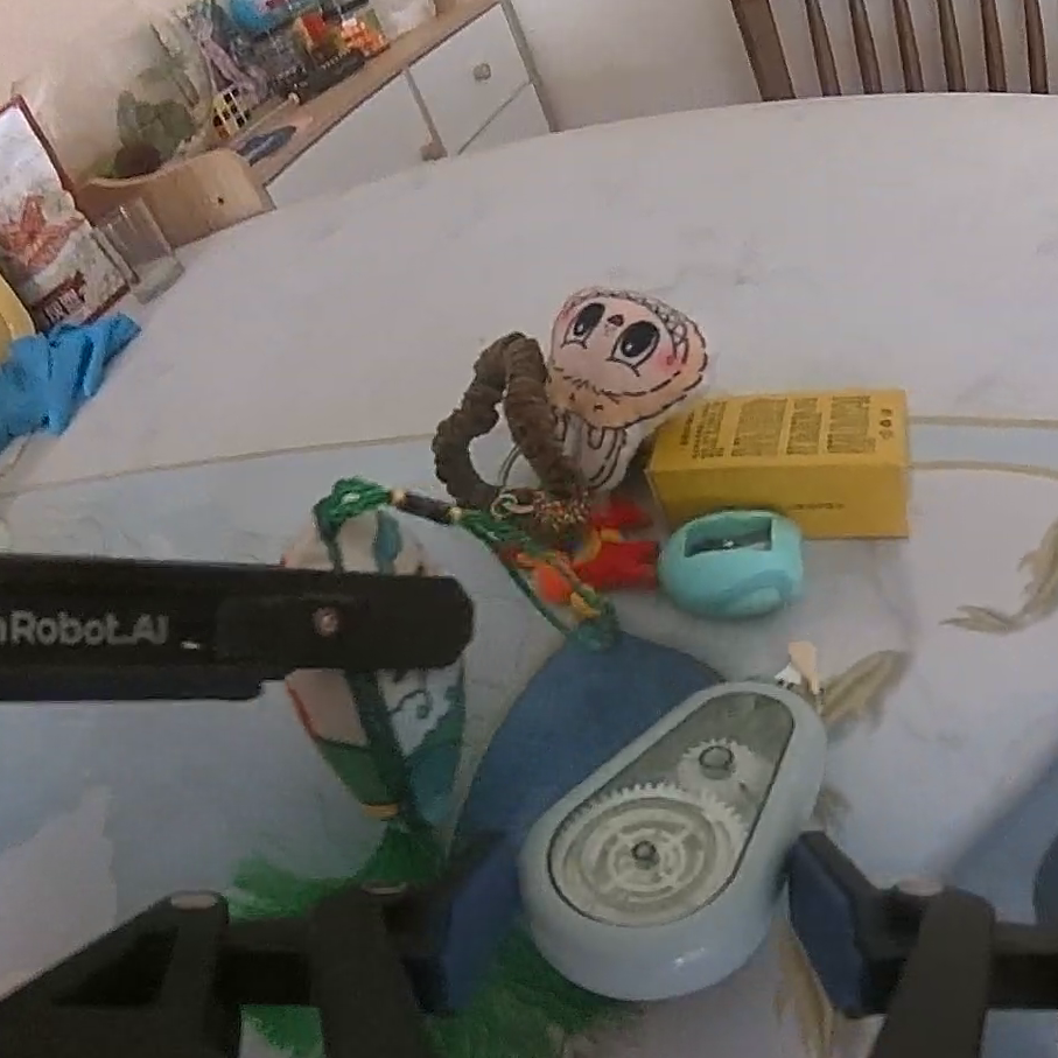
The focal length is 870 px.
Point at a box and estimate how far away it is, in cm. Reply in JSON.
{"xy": [815, 459], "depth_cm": 22.5}
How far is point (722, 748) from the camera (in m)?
0.155
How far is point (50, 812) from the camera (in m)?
0.276
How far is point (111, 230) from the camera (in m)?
0.558
